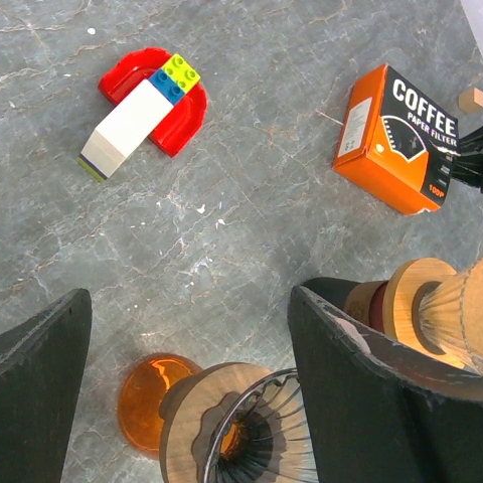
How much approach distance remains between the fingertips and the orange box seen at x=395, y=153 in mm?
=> 313 mm
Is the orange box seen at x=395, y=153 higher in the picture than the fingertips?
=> yes
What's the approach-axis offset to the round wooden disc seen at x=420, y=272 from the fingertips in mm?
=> 126 mm
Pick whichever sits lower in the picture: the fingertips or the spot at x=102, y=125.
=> the fingertips
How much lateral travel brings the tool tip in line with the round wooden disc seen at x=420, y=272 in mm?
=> right by 189 mm
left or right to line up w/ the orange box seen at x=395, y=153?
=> right
